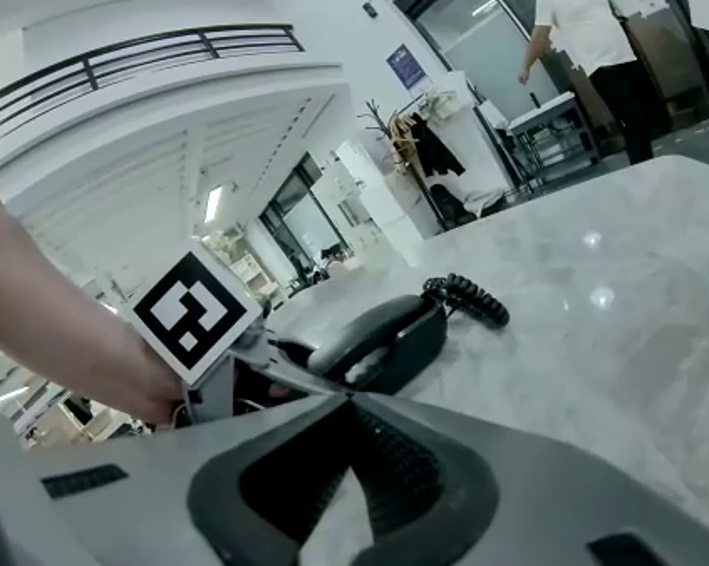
The point at (351,221) has a depth from the camera of 338 centimetres.
The point at (185,62) has a depth from the camera of 169 centimetres.
The point at (175,292) has a depth from the camera of 13 centimetres.
The point at (285,81) has a depth from the camera of 206 centimetres.
The point at (295,77) has a depth from the camera of 213 centimetres.
The point at (185,196) has a depth from the camera of 304 centimetres.
